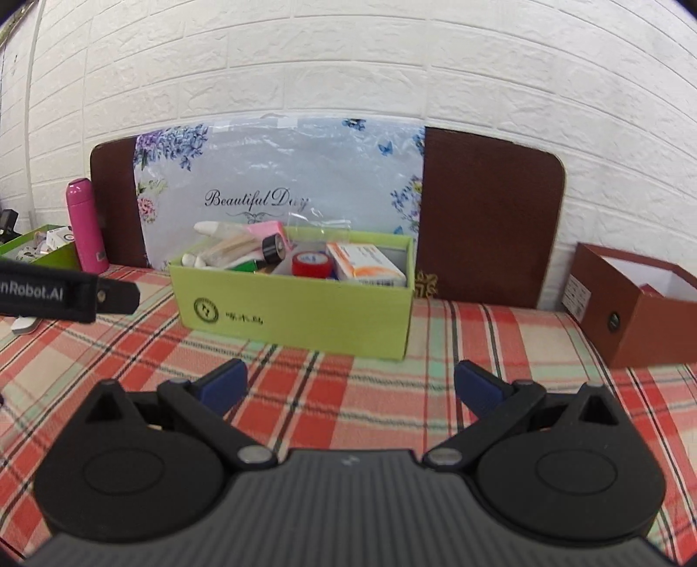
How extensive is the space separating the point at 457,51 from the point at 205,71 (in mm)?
386

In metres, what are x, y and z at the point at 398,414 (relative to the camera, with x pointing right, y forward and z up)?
(0.046, 0.279, -0.121)

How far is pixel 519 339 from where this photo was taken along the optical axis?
36.9 cm

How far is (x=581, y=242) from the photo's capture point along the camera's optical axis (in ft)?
1.33

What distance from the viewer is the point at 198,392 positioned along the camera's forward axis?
0.09m

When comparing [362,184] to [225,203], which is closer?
[362,184]

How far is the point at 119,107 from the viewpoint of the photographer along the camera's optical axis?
44.2 centimetres

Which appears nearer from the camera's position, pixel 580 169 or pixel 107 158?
pixel 580 169

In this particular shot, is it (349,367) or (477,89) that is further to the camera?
(477,89)

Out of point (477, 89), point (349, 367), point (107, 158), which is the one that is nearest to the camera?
point (349, 367)

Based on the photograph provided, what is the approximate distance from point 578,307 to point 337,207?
39.0 cm

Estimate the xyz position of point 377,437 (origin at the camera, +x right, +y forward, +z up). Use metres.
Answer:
(0.024, 0.254, -0.133)

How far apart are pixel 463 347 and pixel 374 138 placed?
0.29 m

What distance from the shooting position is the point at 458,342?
37.0 cm

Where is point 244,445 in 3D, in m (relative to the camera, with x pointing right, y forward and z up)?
(-0.022, 0.060, -0.034)

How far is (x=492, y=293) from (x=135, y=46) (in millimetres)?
779

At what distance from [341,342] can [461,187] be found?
25.9 cm

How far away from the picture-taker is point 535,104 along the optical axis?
356 mm

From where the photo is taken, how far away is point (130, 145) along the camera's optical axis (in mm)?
454

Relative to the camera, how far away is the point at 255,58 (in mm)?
389

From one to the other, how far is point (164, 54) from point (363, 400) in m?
0.62

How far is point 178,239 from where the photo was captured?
1.670ft

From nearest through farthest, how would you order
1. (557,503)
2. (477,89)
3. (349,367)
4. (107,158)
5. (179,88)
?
(557,503) < (349,367) < (477,89) < (179,88) < (107,158)
